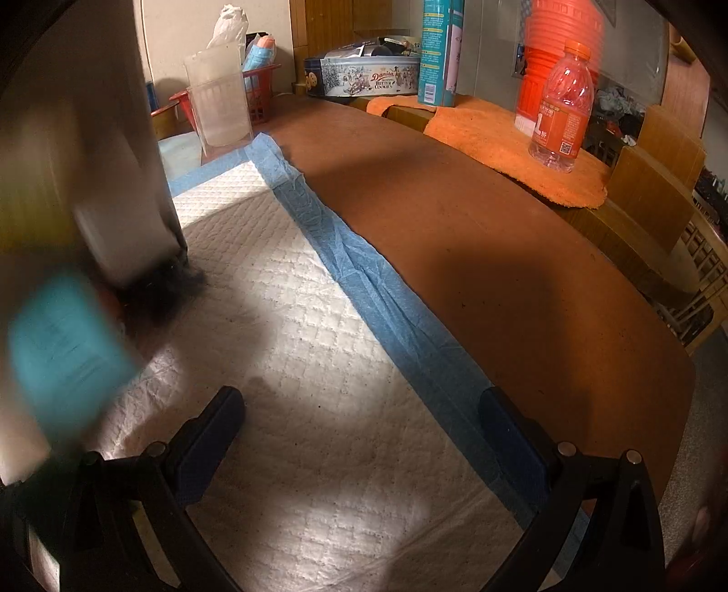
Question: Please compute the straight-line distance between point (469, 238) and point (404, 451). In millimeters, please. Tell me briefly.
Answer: Estimated: 141 millimeters.

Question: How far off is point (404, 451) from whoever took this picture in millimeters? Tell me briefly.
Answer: Estimated at 101 millimeters.

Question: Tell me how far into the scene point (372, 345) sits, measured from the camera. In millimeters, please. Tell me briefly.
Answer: Somewhere near 131 millimeters.

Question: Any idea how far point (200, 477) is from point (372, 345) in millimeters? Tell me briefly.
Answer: Best guess: 93 millimeters.

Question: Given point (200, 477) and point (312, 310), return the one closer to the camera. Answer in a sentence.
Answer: I'd say point (200, 477).

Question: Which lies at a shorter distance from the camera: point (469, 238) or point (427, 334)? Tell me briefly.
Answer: point (427, 334)

